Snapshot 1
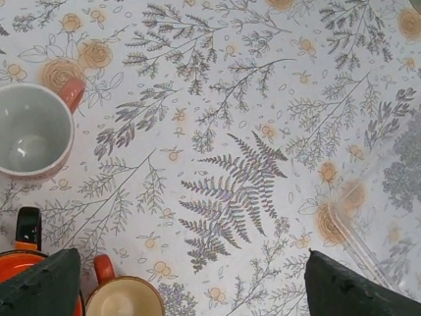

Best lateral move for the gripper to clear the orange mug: right.
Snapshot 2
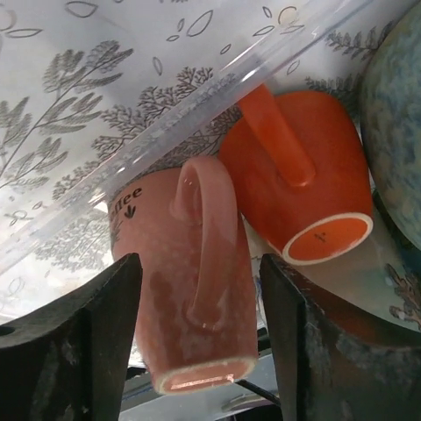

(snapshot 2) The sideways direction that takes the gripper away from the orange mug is left.
